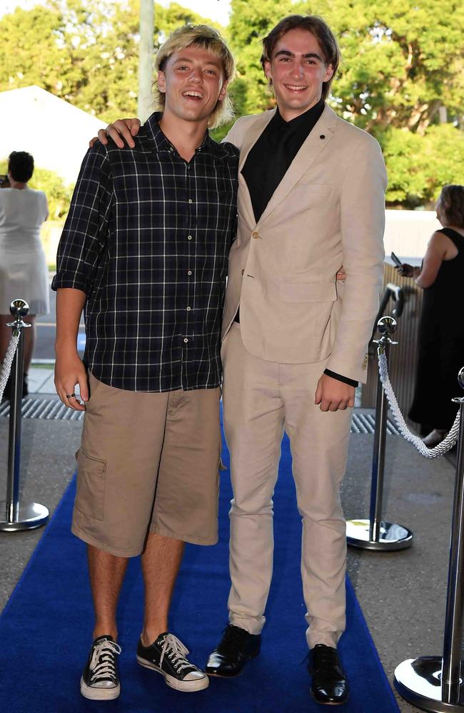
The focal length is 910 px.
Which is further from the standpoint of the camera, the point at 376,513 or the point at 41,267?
the point at 41,267

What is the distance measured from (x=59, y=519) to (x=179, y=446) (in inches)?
65.3

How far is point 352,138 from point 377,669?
5.46ft

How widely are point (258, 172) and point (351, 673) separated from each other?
1595mm

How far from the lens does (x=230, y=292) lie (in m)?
2.80

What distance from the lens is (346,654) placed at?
3004mm

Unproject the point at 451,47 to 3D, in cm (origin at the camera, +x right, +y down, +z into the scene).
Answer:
(431, -607, 1789)

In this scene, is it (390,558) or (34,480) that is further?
(34,480)

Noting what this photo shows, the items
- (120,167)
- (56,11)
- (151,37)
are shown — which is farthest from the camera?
(56,11)

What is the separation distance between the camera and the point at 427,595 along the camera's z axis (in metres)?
3.59

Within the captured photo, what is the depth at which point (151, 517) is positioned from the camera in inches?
110

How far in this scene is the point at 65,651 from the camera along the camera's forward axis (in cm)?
292

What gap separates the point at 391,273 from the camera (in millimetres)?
6633

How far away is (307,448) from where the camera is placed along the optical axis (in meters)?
2.74

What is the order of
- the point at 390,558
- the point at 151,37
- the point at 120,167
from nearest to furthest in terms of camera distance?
1. the point at 120,167
2. the point at 390,558
3. the point at 151,37

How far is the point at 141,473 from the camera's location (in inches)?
104

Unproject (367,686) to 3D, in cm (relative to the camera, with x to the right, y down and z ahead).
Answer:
(42, 102, 280)

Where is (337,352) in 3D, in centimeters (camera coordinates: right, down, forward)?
(30, -1, 262)

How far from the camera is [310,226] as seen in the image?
2.63 metres

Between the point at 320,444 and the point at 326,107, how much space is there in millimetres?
1010

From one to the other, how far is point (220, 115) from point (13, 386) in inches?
72.5

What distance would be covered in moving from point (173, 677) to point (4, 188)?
4.61m

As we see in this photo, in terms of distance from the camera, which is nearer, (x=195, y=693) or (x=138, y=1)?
(x=195, y=693)
